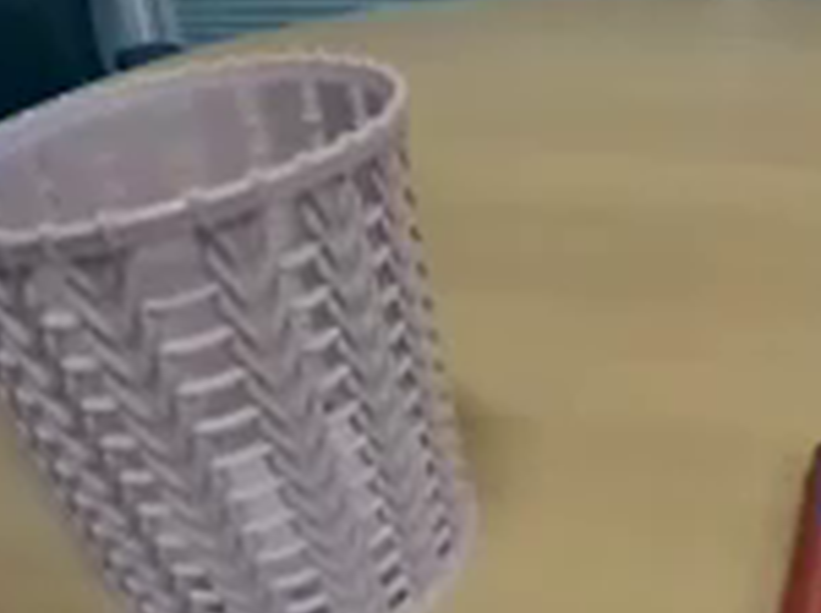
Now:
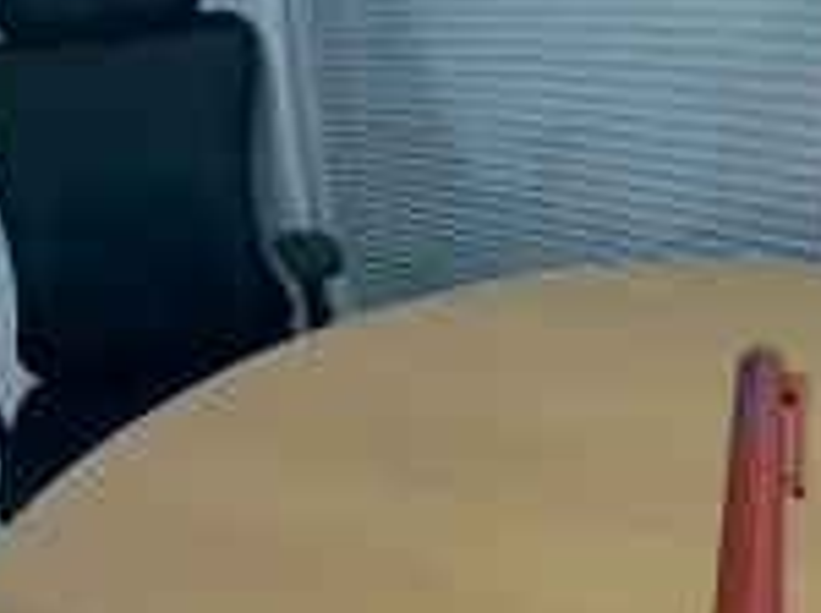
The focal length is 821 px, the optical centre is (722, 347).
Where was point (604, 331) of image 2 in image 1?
[453, 41]
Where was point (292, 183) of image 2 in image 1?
out of view
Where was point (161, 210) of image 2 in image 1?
out of view
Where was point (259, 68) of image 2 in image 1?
out of view
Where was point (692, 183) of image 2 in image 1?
out of view
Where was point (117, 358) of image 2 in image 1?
out of view
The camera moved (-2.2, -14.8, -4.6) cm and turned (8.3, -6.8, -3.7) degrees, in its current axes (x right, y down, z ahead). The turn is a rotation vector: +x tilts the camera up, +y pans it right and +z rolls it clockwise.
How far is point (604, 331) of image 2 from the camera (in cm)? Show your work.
In image 1: (453, 41)
Lens distortion: too large to triangulate
Estimated depth: about 71.9 cm
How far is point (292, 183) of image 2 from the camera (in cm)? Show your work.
In image 1: out of view, so can't triangulate
Estimated depth: about 145.7 cm
